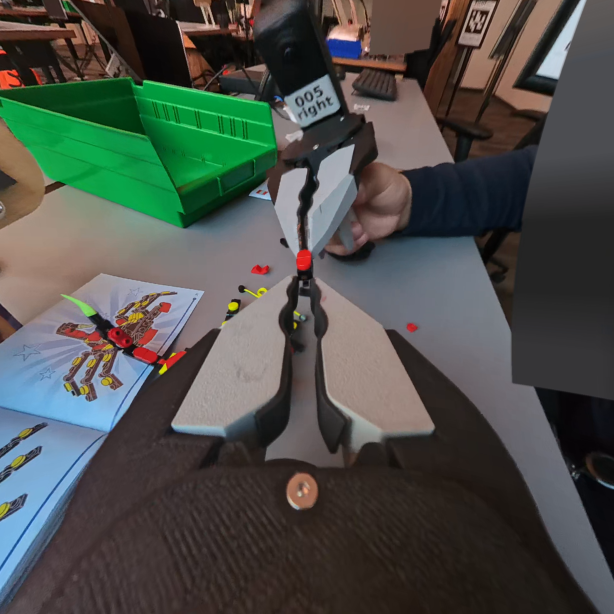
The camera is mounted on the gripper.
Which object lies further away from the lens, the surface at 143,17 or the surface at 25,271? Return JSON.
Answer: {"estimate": "surface at 143,17"}
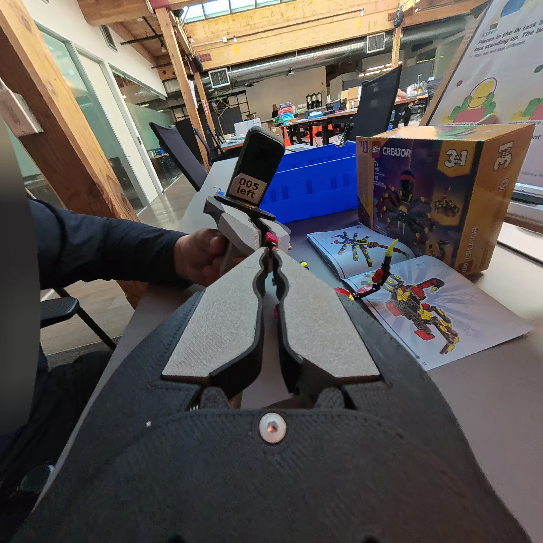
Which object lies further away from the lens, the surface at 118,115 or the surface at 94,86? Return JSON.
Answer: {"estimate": "surface at 118,115"}
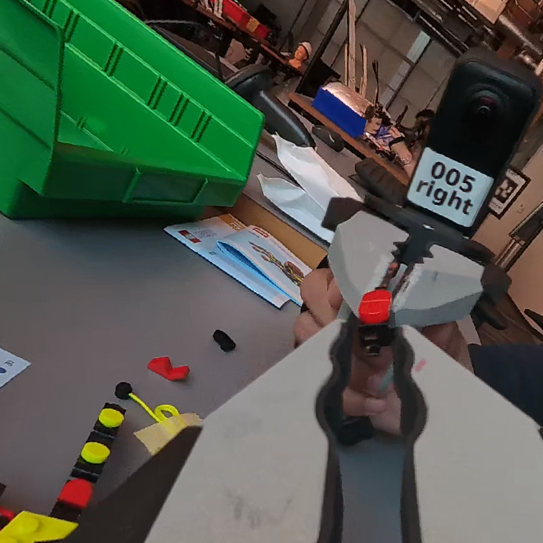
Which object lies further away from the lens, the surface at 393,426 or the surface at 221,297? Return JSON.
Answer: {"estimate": "surface at 221,297"}
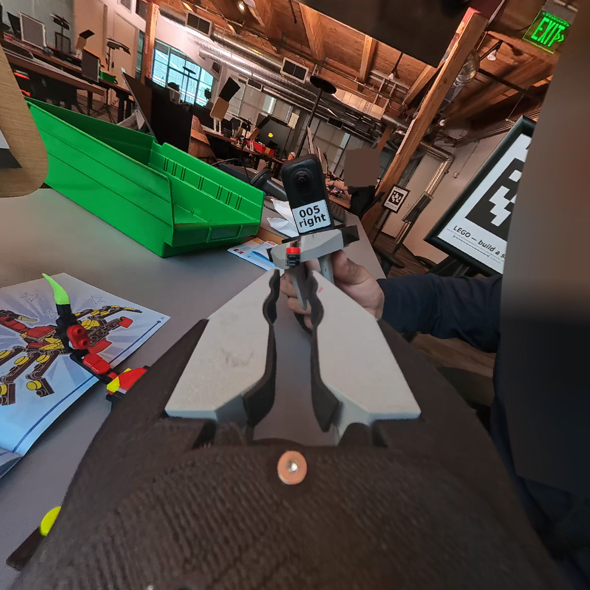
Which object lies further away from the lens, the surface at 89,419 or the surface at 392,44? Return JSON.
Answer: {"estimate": "surface at 392,44"}
